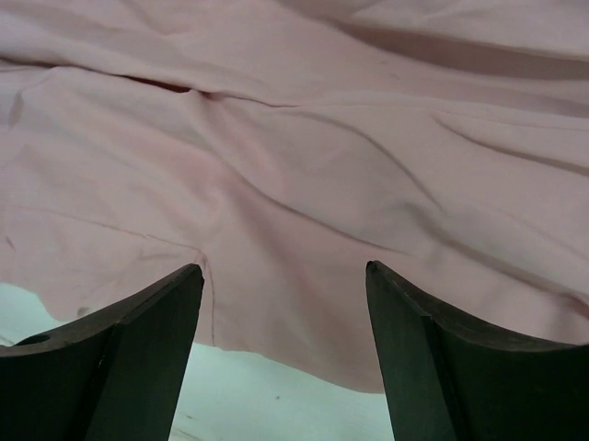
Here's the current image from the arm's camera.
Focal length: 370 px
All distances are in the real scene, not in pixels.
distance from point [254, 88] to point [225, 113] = 1.1 in
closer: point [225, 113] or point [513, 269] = point [513, 269]
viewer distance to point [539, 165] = 7.9 in
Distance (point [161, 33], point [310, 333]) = 9.4 in
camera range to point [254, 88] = 9.7 in
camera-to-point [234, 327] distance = 11.0 in
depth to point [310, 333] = 10.2 in
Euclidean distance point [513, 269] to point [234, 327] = 7.7 in
